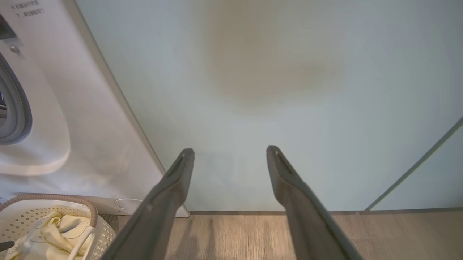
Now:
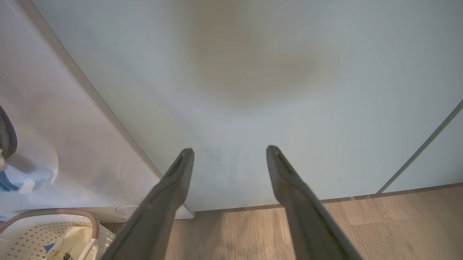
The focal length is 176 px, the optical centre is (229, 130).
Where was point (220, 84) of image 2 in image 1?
[232, 95]
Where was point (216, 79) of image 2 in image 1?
[229, 90]
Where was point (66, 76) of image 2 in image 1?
[94, 73]
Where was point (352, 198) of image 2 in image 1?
[342, 212]
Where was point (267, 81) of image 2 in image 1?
[274, 96]
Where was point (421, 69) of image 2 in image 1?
[412, 99]
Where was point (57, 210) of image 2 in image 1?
[57, 196]
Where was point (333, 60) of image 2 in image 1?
[334, 84]
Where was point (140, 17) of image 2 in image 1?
[171, 31]
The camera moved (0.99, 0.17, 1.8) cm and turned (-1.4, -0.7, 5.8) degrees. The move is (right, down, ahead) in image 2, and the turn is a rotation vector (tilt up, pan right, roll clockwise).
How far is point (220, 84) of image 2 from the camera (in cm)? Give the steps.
In image 1: (232, 95)
Lens distortion: small
Corrected for the turn = (232, 95) rotated by (1.4, 0.7, -5.8) degrees = (230, 90)
Disparity in x = 230 - 220 = 10 px
Pixels from centre = 230 - 229 = 1 px
Depth = (focal length * move right - pixels from centre * move ahead) / disparity = (176 * 0.99 - 1 * 1.8) / 10 = (174.24 - 1.8) / 10 = 172.44 / 10 = 17.2 cm
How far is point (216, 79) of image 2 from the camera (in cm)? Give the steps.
In image 1: (229, 90)
Lens distortion: small
Corrected for the turn = (229, 90) rotated by (1.4, 0.7, -5.8) degrees = (227, 86)
Disparity in x = 227 - 216 = 11 px
Pixels from centre = 227 - 229 = -2 px
Depth = (focal length * move right - pixels from centre * move ahead) / disparity = (176 * 0.99 - (-2) * 1.8) / 11 = (174.24 - (-3.6)) / 11 = 177.84 / 11 = 16.2 cm
